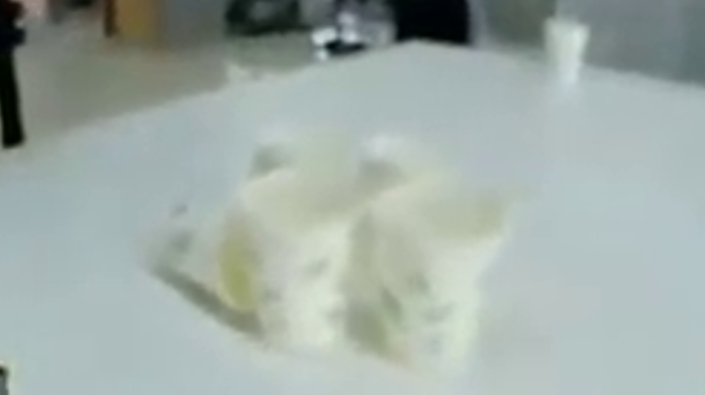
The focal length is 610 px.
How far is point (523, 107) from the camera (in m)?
0.78
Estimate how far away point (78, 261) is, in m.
0.40
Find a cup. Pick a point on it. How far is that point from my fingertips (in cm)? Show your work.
Where the fingertips would meet: pixel (402, 361), depth ≈ 12.8 cm
Cup: pixel (288, 230), depth ≈ 29.3 cm
Forward = object depth - fingertip depth = 29.3 - 12.8 = 16.5 cm
Right of the fingertips ≈ -4.3 cm
Down from the fingertips ≈ 0.2 cm
Straight-line distance = √(forward² + right² + down²) = √(16.5² + (-4.3)² + 0.2²) = 17.1 cm
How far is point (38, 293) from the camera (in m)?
0.35
